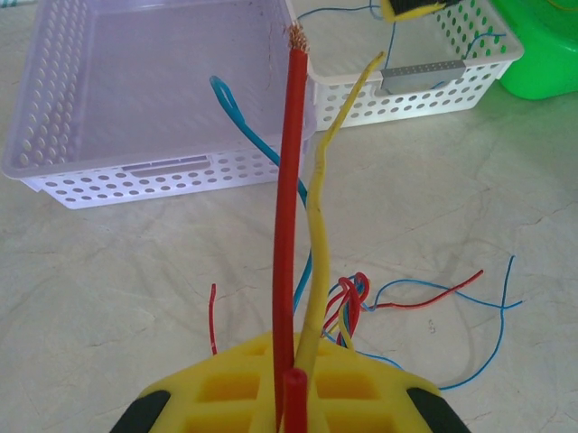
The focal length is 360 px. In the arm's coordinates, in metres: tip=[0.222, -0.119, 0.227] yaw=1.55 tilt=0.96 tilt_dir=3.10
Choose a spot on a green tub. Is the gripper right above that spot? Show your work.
Green tub: at (542, 63)
Spot straight below the gripper: (280, 391)
Error right in the image: about 0.257 m
Error up in the image: about 0.282 m
Image right, in the arm's axes = (cos(yaw), sin(yaw)) = (cos(1.55), sin(1.55)) = (0.021, 1.000)
Image up, in the arm's axes = (-sin(yaw), cos(yaw)) = (-1.000, 0.021)
Move = error right * image right + error up * image up = 0.257 * (0.021, 1.000) + 0.282 * (-1.000, 0.021) = (-0.277, 0.263) m
New position = tip + move = (0.222, -0.119) + (-0.277, 0.263) = (-0.055, 0.144) m
Distance to move = sqrt((-0.277)^2 + 0.263^2) = 0.382 m
Lined up (within 0.02 m)? 0.382 >= 0.02, so no
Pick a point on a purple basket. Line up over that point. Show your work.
Purple basket: at (135, 176)
Spot straight below the gripper: (280, 391)
Error right in the image: about -0.125 m
Error up in the image: about 0.166 m
Image right, in the arm's axes = (cos(yaw), sin(yaw)) = (cos(1.55), sin(1.55)) = (0.021, 1.000)
Image up, in the arm's axes = (-sin(yaw), cos(yaw)) = (-1.000, 0.021)
Move = error right * image right + error up * image up = -0.125 * (0.021, 1.000) + 0.166 * (-1.000, 0.021) = (-0.169, -0.122) m
New position = tip + move = (0.222, -0.119) + (-0.169, -0.122) = (0.053, -0.241) m
Distance to move = sqrt((-0.169)^2 + (-0.122)^2) = 0.208 m
Lined up before the move (within 0.02 m)? 0.208 >= 0.02, so no
